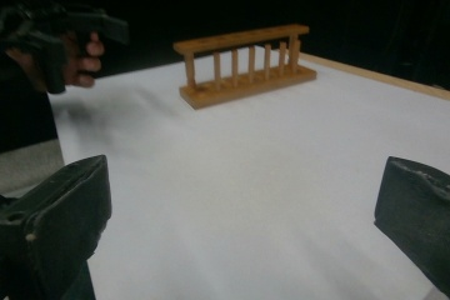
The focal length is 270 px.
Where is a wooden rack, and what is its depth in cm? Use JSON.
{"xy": [226, 89], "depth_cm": 43.5}
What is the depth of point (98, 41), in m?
0.36
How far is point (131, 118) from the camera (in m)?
0.40
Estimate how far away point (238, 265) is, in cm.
19.2
